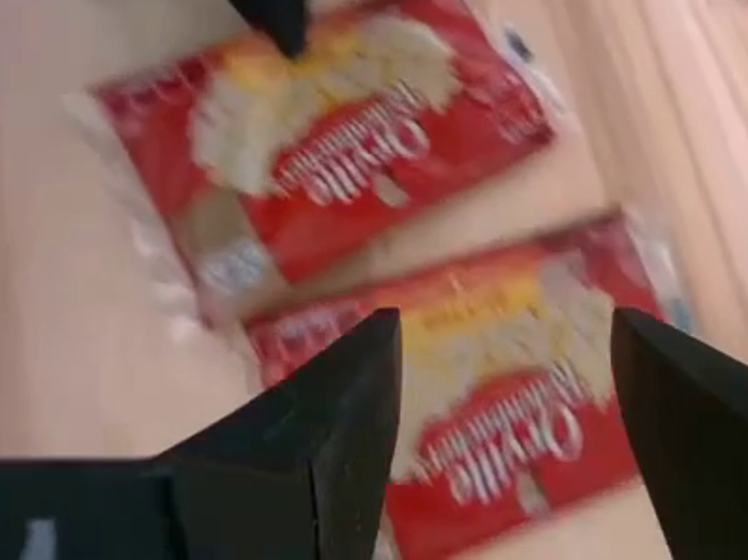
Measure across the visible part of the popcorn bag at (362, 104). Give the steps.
True size ≈ 16.0 cm
Edge pixels: (138, 219), (489, 39)
Size in the image = sqrt((489 - 138)^2 + (219 - 39)^2) = 394 px
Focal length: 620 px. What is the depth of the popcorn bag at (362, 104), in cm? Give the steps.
Distance = focal length * true size / size in the image = 620 * 16.0 / 394 = 25.2 cm
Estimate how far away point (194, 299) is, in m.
0.23
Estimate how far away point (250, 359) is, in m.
0.23
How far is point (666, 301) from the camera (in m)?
0.26
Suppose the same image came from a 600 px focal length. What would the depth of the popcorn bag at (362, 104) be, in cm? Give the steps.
Distance = focal length * true size / size in the image = 600 * 16.0 / 394 = 24.4 cm
